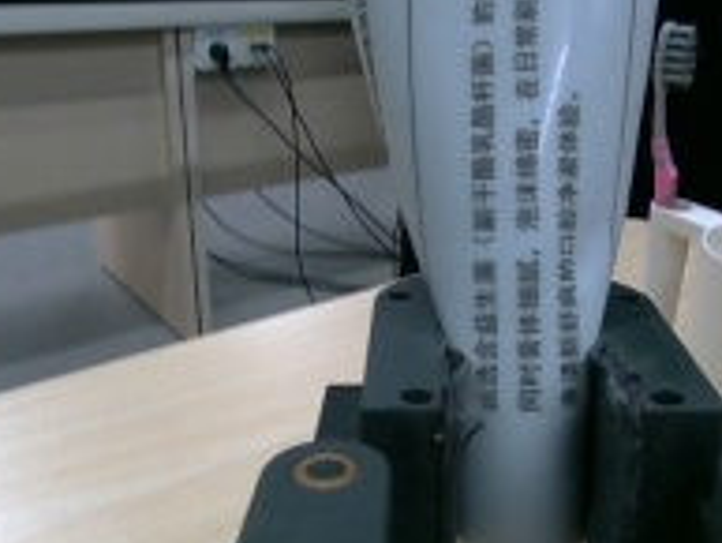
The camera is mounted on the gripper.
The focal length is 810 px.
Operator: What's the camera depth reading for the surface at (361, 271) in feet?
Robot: about 7.2 feet
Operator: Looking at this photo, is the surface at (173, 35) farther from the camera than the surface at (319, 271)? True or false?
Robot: false
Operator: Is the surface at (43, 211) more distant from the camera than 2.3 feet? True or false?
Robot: true
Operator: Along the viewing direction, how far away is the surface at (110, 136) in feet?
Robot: about 5.2 feet
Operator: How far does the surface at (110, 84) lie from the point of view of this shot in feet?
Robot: about 5.1 feet
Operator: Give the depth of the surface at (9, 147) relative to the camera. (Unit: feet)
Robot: about 4.9 feet
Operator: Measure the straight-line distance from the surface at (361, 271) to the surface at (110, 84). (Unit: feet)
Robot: about 2.8 feet
